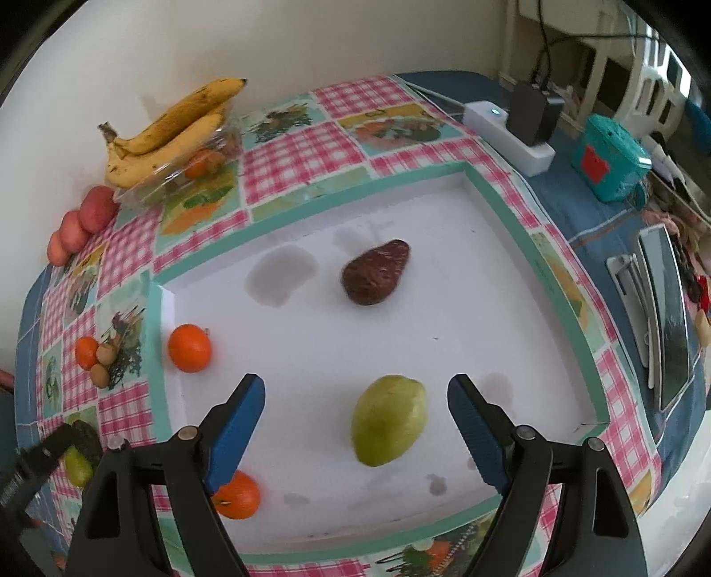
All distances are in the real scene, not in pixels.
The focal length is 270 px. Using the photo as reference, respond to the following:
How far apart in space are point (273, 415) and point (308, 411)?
24mm

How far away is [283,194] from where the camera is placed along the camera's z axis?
231 millimetres

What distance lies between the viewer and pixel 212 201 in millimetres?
248

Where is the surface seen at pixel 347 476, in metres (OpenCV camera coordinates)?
(-0.004, 0.106, 0.144)

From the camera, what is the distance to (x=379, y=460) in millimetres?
123

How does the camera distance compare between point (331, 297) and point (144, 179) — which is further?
point (144, 179)

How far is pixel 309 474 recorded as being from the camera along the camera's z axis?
0.15 metres

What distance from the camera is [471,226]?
0.649ft

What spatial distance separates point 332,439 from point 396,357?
2.57 inches

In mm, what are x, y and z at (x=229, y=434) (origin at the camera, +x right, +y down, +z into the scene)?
(-40, 42, 74)

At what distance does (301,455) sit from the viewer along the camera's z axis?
0.500ft

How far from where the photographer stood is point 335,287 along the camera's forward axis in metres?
0.19

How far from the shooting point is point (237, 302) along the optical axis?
199 millimetres

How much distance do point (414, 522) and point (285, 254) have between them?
21.4 cm

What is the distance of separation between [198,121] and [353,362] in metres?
0.32

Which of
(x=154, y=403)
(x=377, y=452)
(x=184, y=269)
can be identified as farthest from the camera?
(x=184, y=269)

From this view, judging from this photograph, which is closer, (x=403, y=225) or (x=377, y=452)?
(x=377, y=452)
